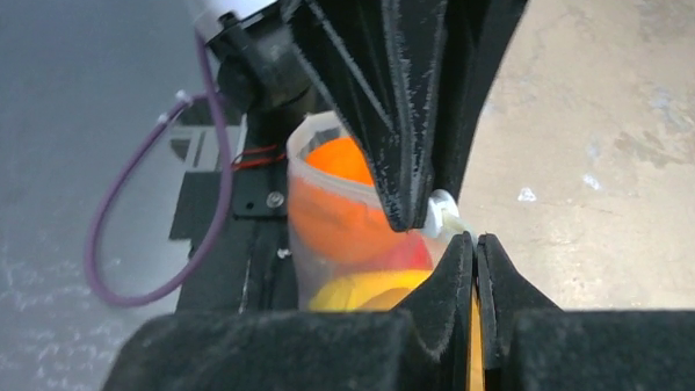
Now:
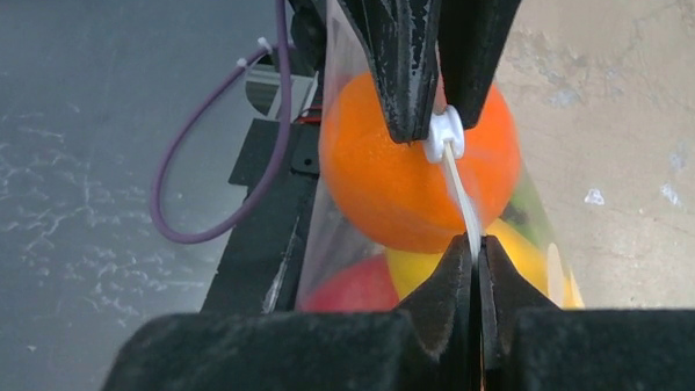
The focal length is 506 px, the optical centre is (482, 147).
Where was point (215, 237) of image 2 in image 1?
[164, 295]
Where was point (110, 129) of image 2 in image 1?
[25, 206]
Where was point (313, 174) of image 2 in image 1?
[258, 217]
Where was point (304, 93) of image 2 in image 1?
[235, 139]
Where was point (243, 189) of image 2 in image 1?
[186, 244]
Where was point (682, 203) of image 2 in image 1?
[603, 188]
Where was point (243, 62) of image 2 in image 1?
[163, 118]
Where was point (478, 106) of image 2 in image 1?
moved
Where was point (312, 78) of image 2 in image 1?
[241, 122]
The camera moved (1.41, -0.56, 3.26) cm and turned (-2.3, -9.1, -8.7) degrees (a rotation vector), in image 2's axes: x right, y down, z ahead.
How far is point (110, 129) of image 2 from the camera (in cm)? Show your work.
Match in image 1: (25, 206)
Lens distortion: too large to triangulate
Estimated depth ≈ 43.3 cm
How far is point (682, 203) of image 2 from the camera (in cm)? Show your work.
Match in image 1: (603, 188)
Lens distortion: small
Corrected for the turn = (603, 188) rotated by (2.3, 9.1, 8.7) degrees = (685, 194)
Parallax in y = 194 - 203 = -9 px, too small to triangulate
Estimated depth ≈ 44.8 cm
